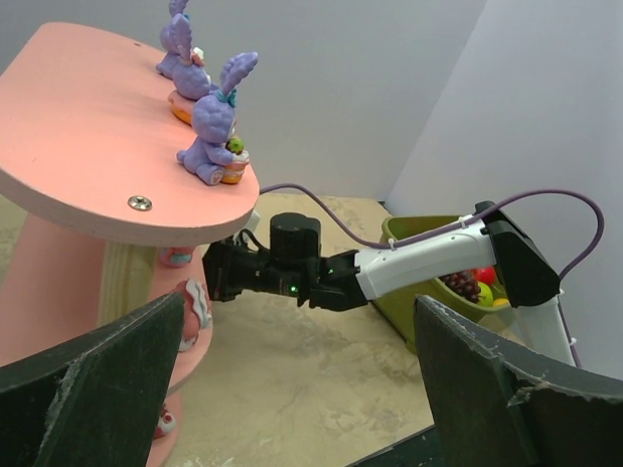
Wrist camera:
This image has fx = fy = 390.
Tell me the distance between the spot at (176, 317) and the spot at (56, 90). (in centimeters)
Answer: 25.2 cm
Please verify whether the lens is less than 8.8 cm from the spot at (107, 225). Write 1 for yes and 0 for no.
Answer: 0
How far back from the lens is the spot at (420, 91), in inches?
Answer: 44.3 in
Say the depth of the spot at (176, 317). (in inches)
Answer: 5.5 in
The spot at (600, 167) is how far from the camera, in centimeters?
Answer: 82.8 cm
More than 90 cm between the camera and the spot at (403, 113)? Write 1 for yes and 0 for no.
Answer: 1
